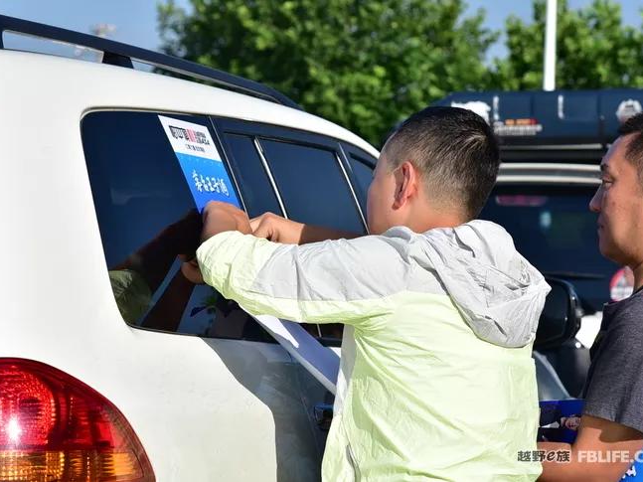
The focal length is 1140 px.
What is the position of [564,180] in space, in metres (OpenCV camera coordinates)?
(1.28, -0.32, 5.99)

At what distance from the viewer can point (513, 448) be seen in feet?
7.55

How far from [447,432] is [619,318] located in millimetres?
560

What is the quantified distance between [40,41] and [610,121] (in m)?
5.19

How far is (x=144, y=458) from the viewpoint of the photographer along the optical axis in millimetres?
2043

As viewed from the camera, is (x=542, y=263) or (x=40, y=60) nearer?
(x=40, y=60)

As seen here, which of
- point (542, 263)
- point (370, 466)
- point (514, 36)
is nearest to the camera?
point (370, 466)

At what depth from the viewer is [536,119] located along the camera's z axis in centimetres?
730

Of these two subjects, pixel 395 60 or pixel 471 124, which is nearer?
pixel 471 124

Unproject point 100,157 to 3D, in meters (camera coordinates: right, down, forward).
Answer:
(-0.43, -0.16, 2.25)

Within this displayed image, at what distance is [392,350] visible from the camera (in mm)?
2182

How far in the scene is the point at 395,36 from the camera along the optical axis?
2970 cm

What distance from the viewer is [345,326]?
2.35m

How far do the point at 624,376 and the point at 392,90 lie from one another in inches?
947

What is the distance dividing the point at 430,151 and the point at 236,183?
1.85 ft

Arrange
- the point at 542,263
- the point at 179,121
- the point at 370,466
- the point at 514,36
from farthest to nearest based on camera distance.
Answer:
the point at 514,36 → the point at 542,263 → the point at 179,121 → the point at 370,466

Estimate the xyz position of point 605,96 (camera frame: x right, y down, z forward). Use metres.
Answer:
(1.81, -0.92, 7.25)

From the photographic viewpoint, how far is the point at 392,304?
2.16 metres

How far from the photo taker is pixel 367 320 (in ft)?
7.16

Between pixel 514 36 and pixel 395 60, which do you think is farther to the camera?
pixel 395 60

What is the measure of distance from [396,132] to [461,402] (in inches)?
23.5

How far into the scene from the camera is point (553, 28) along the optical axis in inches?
680

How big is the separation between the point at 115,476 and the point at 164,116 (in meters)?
0.85
